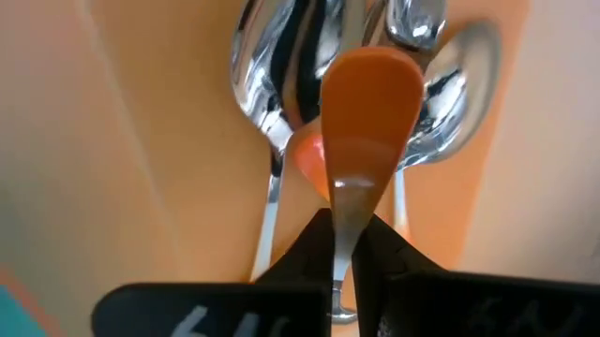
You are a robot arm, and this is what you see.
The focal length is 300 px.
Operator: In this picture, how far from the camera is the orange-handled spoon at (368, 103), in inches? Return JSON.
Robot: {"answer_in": 2.1}
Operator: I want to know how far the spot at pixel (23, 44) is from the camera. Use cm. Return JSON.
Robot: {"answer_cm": 8.8}
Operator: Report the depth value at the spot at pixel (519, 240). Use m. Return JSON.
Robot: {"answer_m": 0.227}
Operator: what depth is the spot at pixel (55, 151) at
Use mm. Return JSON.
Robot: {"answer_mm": 104}
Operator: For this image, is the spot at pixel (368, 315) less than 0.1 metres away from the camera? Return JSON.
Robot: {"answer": true}
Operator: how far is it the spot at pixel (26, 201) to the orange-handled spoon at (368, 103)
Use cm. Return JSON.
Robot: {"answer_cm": 12.5}
